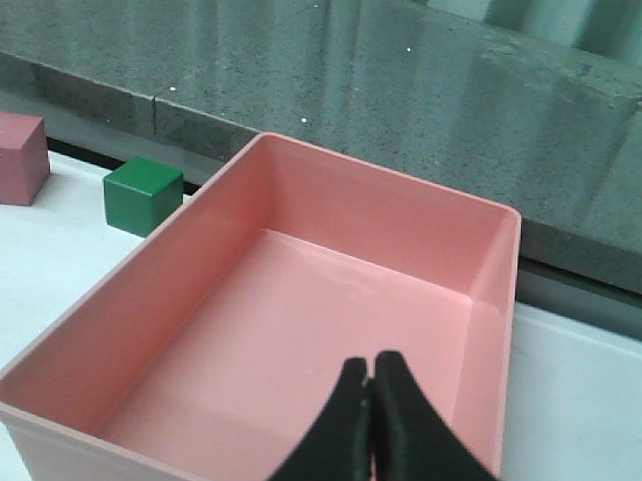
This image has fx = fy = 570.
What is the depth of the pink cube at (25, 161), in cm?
51.2
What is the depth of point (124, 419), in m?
0.369
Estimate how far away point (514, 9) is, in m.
1.079
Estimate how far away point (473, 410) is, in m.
0.372
